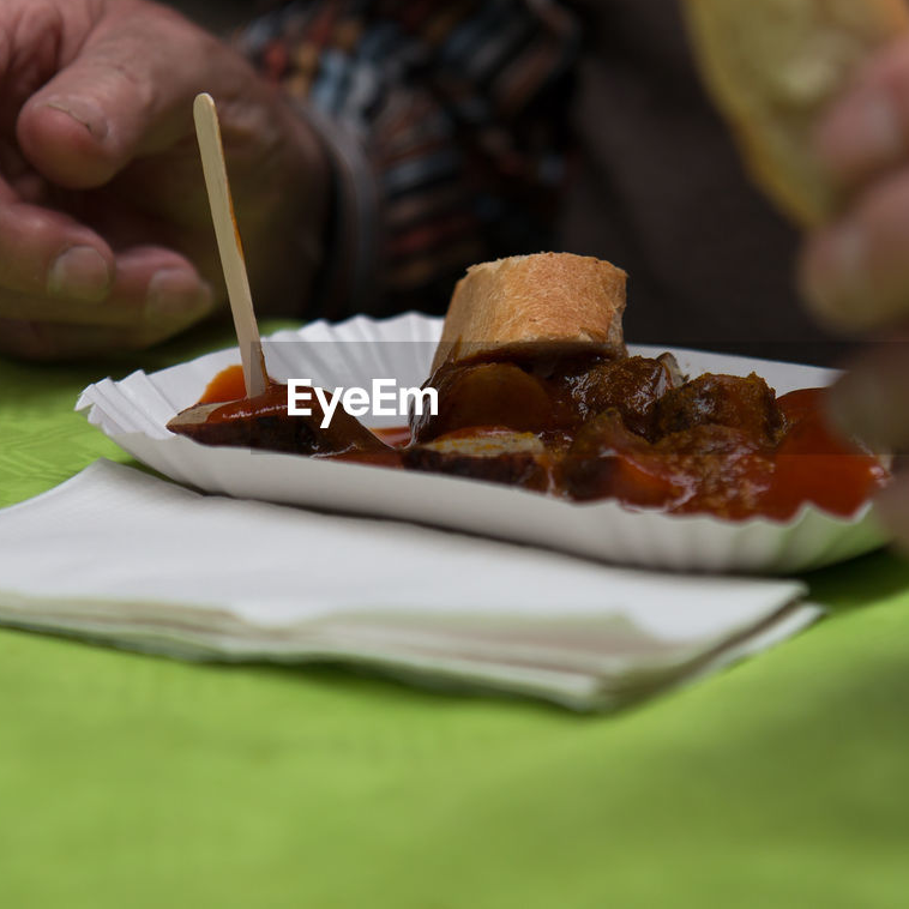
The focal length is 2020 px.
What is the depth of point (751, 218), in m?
0.652
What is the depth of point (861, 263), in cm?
29.5
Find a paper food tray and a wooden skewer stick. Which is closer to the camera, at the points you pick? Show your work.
Paper food tray: pixel (438, 492), depth ≈ 38.1 cm
Wooden skewer stick: pixel (228, 242), depth ≈ 44.5 cm
Comparison: 38.1 < 44.5
Closer to the camera: paper food tray
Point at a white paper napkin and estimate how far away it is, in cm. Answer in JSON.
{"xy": [325, 593], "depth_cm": 35.8}
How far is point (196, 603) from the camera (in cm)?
35.0
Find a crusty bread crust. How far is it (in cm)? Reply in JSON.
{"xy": [535, 308], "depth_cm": 45.3}
